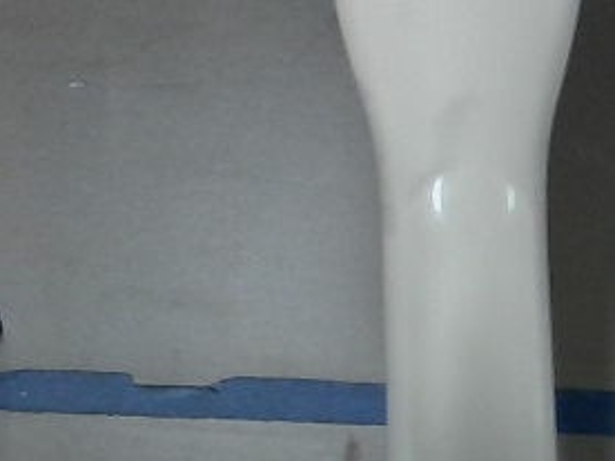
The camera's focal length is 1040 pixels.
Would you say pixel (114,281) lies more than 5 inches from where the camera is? yep
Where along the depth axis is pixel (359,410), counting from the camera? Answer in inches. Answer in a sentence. Pixel (359,410) sits about 8.4 inches away.
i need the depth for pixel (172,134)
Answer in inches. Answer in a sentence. Its depth is about 8.2 inches.
